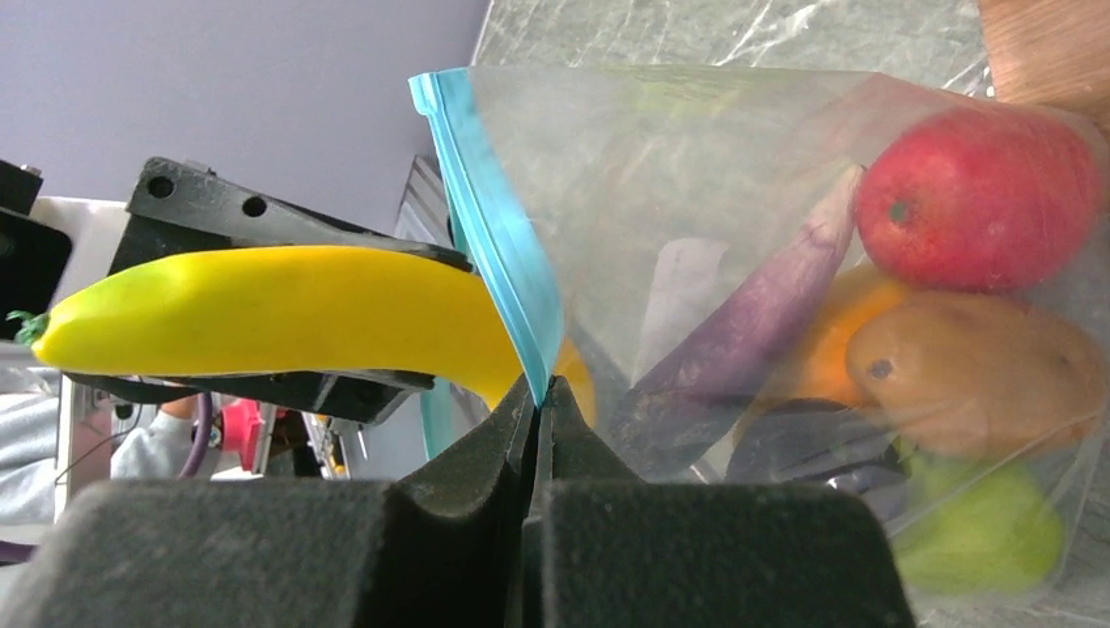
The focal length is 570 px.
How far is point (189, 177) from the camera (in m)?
0.193
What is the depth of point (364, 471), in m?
0.845
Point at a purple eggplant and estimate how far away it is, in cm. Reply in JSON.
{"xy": [733, 346], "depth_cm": 21.2}
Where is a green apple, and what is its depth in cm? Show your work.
Location: (981, 546)
Endpoints: (913, 522), (1064, 536)
Apparent span = √((1064 − 913)² + (536 − 522)²) = 152 px
Actual span ≈ 5.9 cm
Distance from the camera = focal length × actual span / apparent span = 570 × 5.9 / 152 = 22.1 cm
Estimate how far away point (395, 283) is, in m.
0.148
